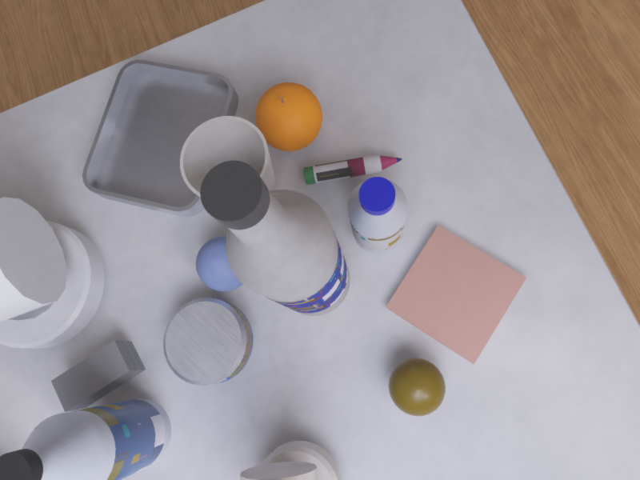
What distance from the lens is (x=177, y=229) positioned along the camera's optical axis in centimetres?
56.0

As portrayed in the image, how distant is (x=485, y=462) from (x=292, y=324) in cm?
22.5

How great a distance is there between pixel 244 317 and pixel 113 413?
0.15 m

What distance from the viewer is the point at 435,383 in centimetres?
44.8

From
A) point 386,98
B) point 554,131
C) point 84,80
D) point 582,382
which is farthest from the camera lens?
point 554,131

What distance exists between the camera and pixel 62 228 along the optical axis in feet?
1.77

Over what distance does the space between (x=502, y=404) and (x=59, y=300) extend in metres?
0.45

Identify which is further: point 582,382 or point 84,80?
point 84,80

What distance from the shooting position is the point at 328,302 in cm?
45.4

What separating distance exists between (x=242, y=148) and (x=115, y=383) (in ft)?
0.89

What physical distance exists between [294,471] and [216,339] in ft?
0.50

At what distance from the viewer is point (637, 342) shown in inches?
18.87

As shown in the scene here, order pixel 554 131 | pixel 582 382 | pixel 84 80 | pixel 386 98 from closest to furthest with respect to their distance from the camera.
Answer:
pixel 582 382, pixel 386 98, pixel 84 80, pixel 554 131

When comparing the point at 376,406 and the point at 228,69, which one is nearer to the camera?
the point at 376,406

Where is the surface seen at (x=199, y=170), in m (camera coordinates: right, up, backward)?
(-0.119, 0.069, -0.497)

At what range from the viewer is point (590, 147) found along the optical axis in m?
1.34

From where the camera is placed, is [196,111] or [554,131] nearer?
[196,111]

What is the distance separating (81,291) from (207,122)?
0.22 metres

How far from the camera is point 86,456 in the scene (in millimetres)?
377

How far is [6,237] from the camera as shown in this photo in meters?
0.43

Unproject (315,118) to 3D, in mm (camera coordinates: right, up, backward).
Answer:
(-4, 125, -516)

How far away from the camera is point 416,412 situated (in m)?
0.45

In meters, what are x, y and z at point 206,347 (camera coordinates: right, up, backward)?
(-0.110, -0.105, -0.492)
